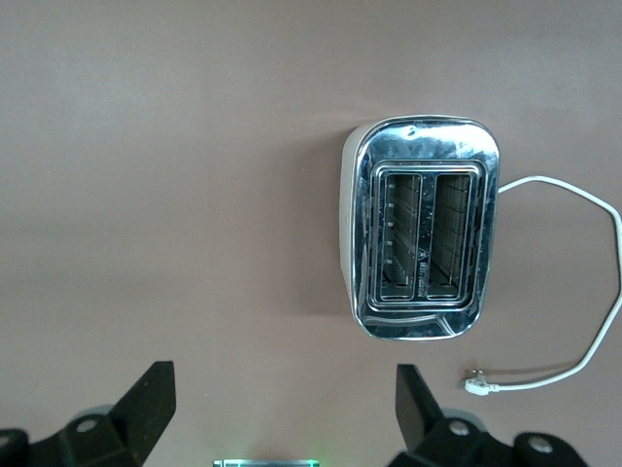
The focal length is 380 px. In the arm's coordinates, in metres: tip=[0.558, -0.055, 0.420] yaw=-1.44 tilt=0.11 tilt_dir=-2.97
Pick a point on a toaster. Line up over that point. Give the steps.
Toaster: pixel (420, 243)
Going straight down, the gripper lands at: (302, 211)
Error right in the picture: about 0.129 m
Error up in the picture: about -0.007 m
Picture right, in the arm's axes = (cos(yaw), sin(yaw)) = (cos(-1.44), sin(-1.44)) = (0.130, -0.991)
Picture up, in the arm's axes = (-sin(yaw), cos(yaw)) = (0.991, 0.130)
Move = error right * picture right + error up * picture up = 0.129 * (0.130, -0.991) + (-0.007) * (0.991, 0.130) = (0.010, -0.129) m
New position = tip + move = (0.558, -0.055) + (0.010, -0.129) = (0.568, -0.184) m
Length of the move = sqrt(0.010^2 + (-0.129)^2) = 0.129 m
Lined up to begin with (within 0.02 m)? 0.129 >= 0.02, so no
